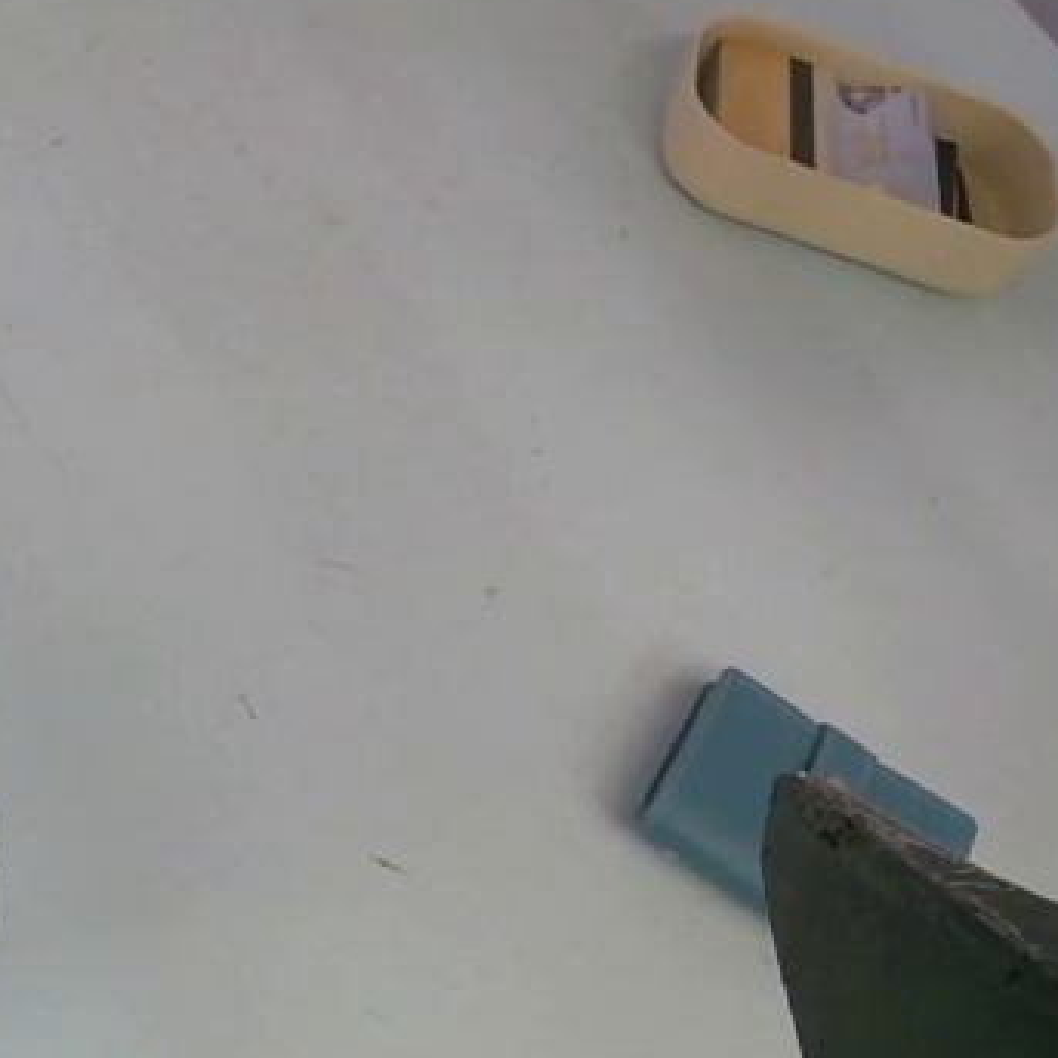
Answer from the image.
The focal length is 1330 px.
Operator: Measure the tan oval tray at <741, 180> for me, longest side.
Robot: 19.6 cm
